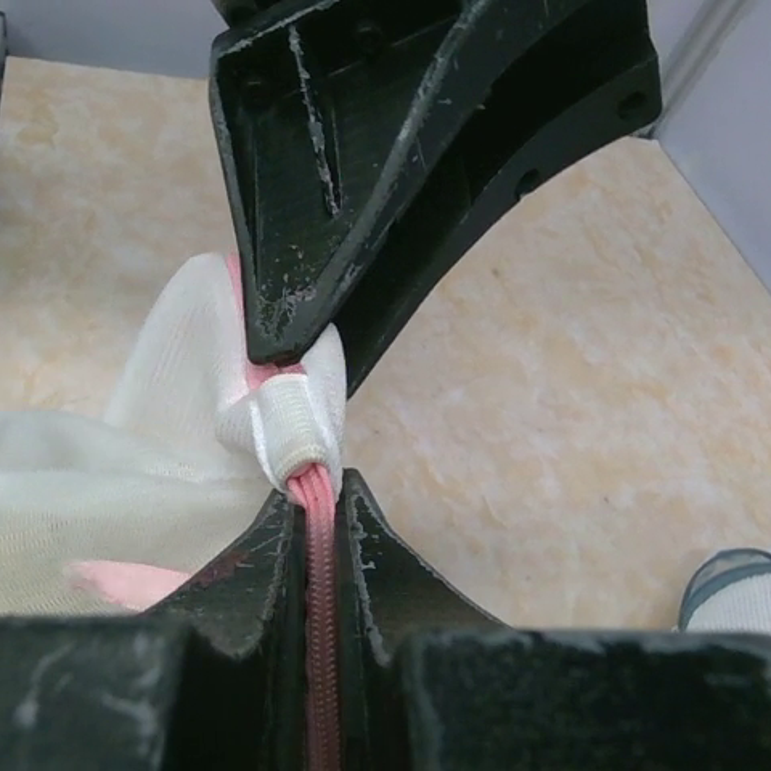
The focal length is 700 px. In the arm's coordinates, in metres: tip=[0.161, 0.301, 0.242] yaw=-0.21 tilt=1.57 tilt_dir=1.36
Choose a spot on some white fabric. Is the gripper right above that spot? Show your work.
White fabric: at (44, 490)
Going straight down, the gripper lands at: (325, 486)
Offset right in the picture ≈ -0.063 m
Offset up in the picture ≈ 0.013 m
Picture right, in the arm's axes = (cos(yaw), sin(yaw)) = (cos(-0.21), sin(-0.21)) = (0.978, -0.208)
Picture up, in the arm's axes = (-sin(yaw), cos(yaw)) = (0.208, 0.978)
Move = offset right × picture right + offset up × picture up = -0.063 × (0.978, -0.208) + 0.013 × (0.208, 0.978) = (-0.059, 0.026) m
Target = tip + move = (0.161, 0.301) + (-0.059, 0.026) = (0.102, 0.327) m
Distance to move = √((-0.059)² + 0.026²) = 0.064 m
Lined up (within 0.02 m)? 0.064 ≥ 0.02, so no
